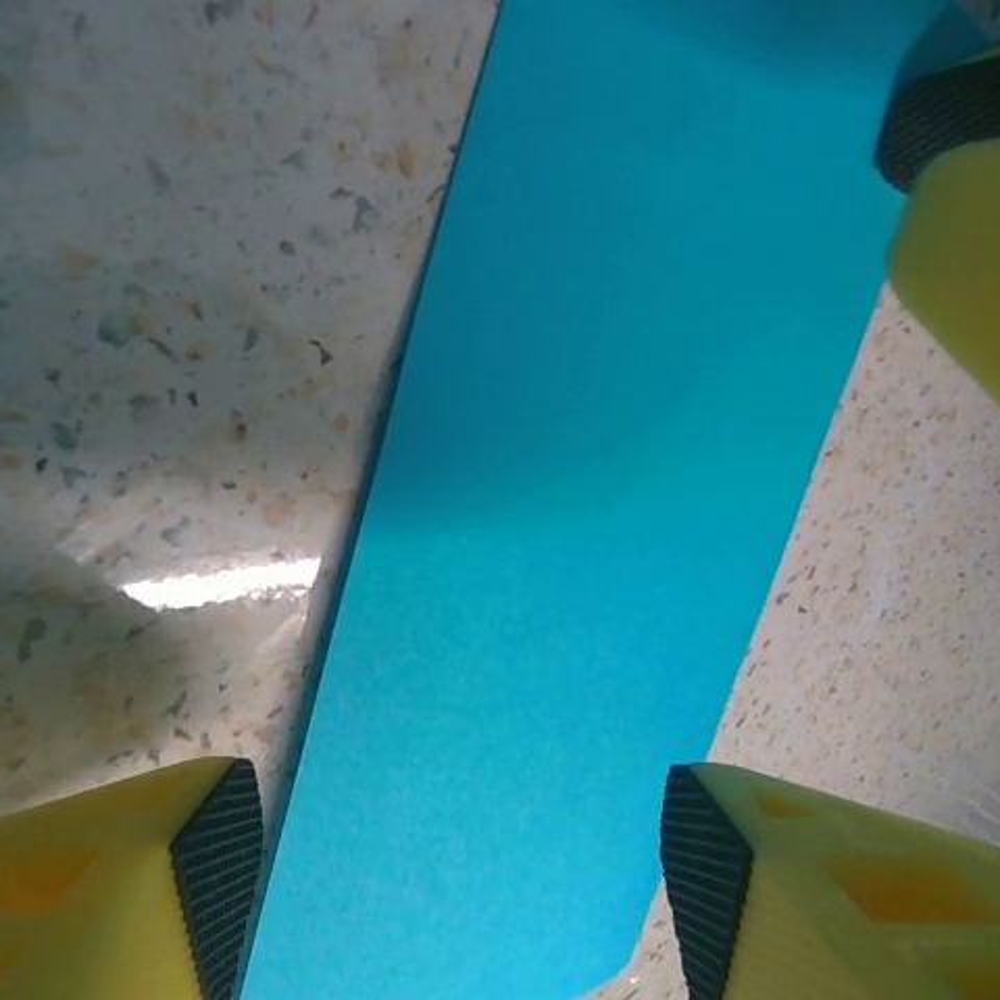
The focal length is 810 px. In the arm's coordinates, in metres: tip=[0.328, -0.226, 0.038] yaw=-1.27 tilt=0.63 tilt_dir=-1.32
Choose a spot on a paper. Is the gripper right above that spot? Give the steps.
Paper: at (617, 480)
Going straight down, the gripper lands at: (350, 673)
Gap right in the picture ≈ 0.049 m
Gap up in the picture ≈ 0.015 m
Picture right, in the arm's axes = (cos(yaw), sin(yaw)) = (cos(-1.27), sin(-1.27)) = (0.296, -0.955)
Picture up, in the arm's axes = (-sin(yaw), cos(yaw)) = (0.955, 0.296)
Move = gap right × picture right + gap up × picture up = 0.049 × (0.296, -0.955) + 0.015 × (0.955, 0.296) = (0.029, -0.042) m
New position = tip + move = (0.328, -0.226) + (0.029, -0.042) = (0.357, -0.268) m
Length of the move = √(0.029² + (-0.042)²) = 0.051 m
Lined up (within 0.02 m)? 0.051 ≥ 0.02, so no
